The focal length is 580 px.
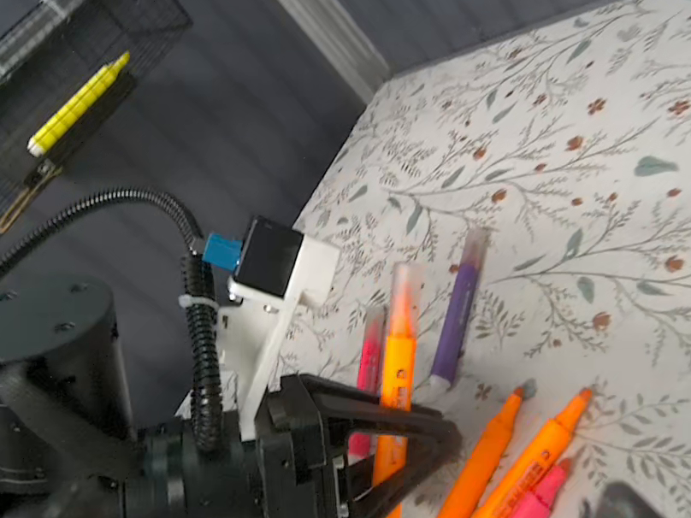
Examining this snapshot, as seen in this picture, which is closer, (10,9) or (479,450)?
(479,450)

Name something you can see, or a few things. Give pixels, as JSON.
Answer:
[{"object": "capped pink-red pen", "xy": [372, 352]}]

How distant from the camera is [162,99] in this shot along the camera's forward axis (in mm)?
712

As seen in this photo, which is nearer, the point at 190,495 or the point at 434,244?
the point at 190,495

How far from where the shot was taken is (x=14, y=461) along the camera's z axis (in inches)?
8.52

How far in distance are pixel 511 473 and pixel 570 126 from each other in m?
0.290

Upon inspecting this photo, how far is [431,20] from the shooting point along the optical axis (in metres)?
0.752

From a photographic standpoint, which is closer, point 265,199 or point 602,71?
point 602,71

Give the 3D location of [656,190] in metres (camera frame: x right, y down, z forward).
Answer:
(0.214, -0.046, 0.390)

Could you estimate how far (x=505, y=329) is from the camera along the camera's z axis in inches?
16.24

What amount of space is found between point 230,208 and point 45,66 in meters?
0.266

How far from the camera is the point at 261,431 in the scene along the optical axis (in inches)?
10.10

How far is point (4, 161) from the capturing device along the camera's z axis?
0.614 metres

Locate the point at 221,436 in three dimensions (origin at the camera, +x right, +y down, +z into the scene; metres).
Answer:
(-0.053, 0.070, 0.258)

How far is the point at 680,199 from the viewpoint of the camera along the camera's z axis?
0.371 meters

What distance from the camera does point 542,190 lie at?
47.1 cm

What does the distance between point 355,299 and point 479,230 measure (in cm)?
14.8

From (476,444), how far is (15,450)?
0.262m
